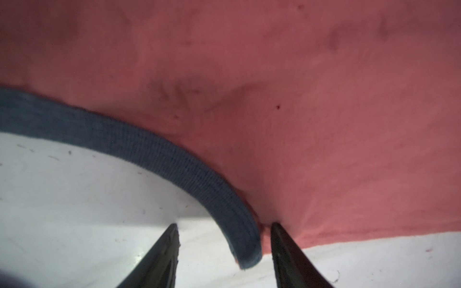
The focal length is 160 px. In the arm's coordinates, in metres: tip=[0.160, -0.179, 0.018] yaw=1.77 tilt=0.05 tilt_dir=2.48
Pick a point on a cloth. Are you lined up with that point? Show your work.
Cloth: pixel (308, 95)
Spot straight below the gripper: (226, 235)
Gap right in the picture: about 0.034 m
Gap up in the picture: about 0.074 m
Picture right, in the arm's axes = (cos(yaw), sin(yaw)) = (cos(1.77), sin(1.77)) = (-0.198, 0.980)
Picture up, in the arm's axes = (-sin(yaw), cos(yaw)) = (-0.980, -0.198)
Move = gap right * picture right + gap up * picture up = 0.034 * (-0.198, 0.980) + 0.074 * (-0.980, -0.198) = (-0.079, 0.019) m
New position = tip + move = (0.160, -0.179) + (-0.079, 0.019) = (0.081, -0.160) m
Distance to move = sqrt((-0.079)^2 + 0.019^2) = 0.081 m
Lined up (within 0.02 m)? 0.081 >= 0.02, so no
